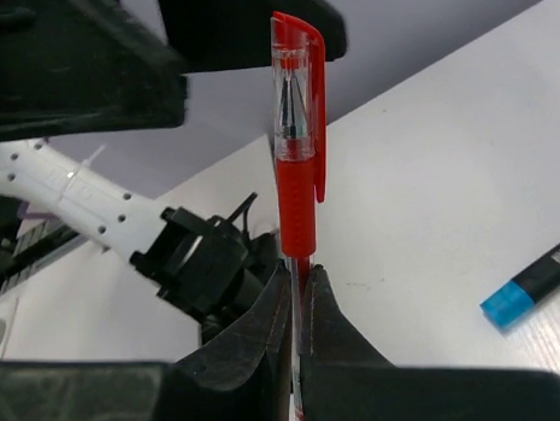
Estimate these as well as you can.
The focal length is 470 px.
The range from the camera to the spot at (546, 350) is 32.5 cm.
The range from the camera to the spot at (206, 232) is 41.0 cm.
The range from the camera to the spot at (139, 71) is 9.1 cm.
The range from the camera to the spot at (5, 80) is 11.0 cm.
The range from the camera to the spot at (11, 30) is 10.2 cm.
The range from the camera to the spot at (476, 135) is 48.2 cm.
